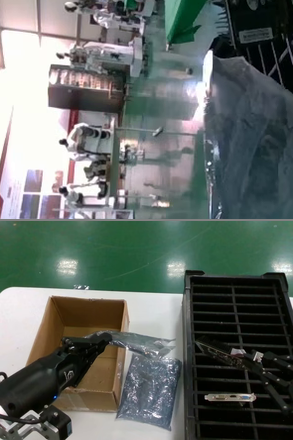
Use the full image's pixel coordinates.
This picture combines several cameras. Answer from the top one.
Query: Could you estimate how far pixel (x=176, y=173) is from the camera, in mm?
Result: 4457 millimeters
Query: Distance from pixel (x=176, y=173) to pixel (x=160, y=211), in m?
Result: 0.819 meters
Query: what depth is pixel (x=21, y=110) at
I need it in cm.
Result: 815.8 centimeters
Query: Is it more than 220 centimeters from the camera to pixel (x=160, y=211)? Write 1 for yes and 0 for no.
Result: 1
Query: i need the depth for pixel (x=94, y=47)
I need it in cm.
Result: 679.2 centimeters
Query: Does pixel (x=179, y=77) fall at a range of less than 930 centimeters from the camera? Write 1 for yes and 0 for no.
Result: 1
